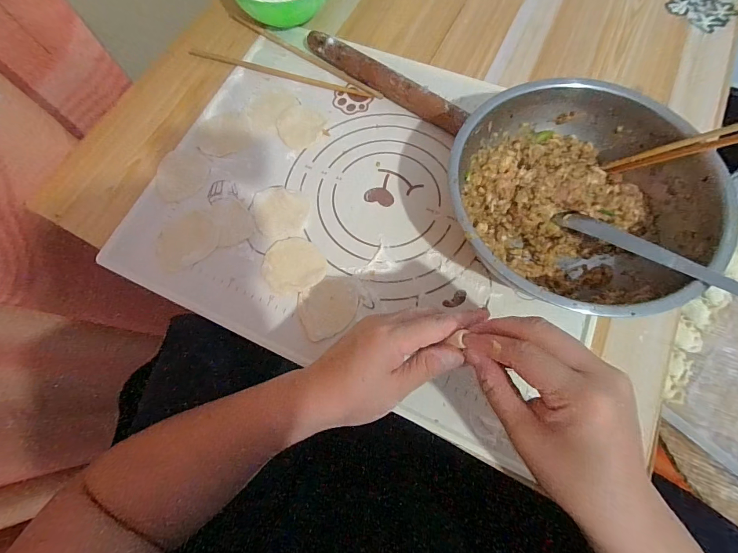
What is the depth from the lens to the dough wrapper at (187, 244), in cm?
39.3
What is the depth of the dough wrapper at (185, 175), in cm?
42.4
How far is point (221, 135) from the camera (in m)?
0.438
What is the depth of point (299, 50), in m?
0.479
